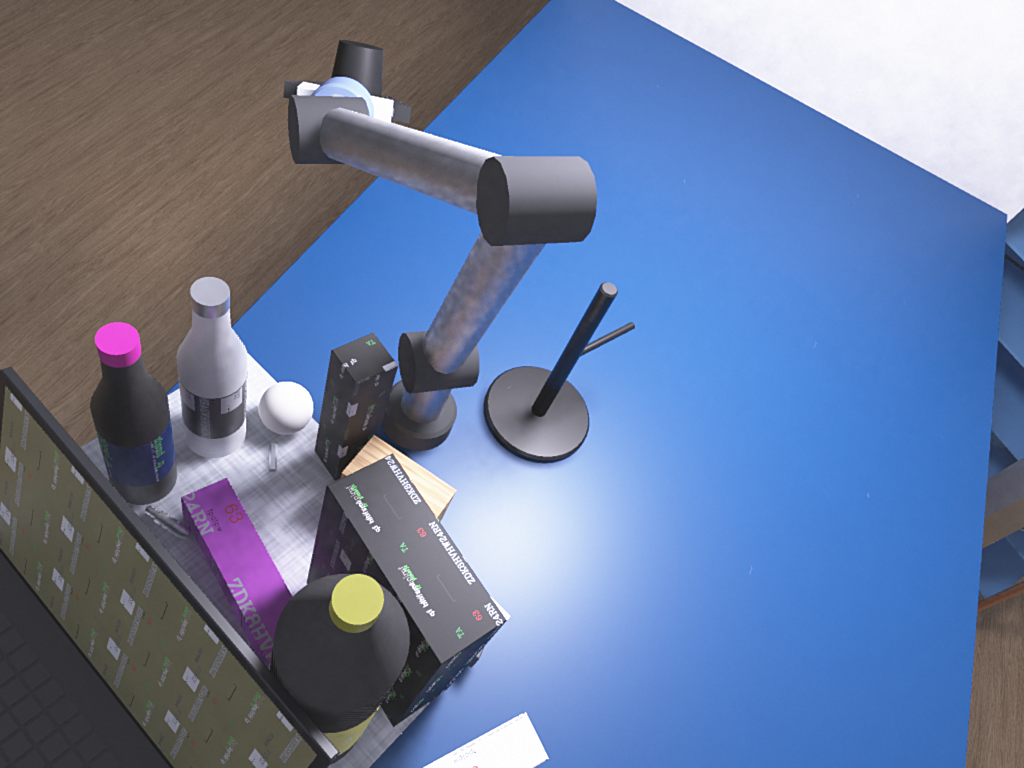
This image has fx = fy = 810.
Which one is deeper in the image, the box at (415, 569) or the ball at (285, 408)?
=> The ball
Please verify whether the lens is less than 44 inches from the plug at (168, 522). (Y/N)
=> Y
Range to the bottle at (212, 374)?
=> About 27.8 inches
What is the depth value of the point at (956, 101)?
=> About 55.9 inches
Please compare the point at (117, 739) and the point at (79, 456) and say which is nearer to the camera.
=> The point at (79, 456)
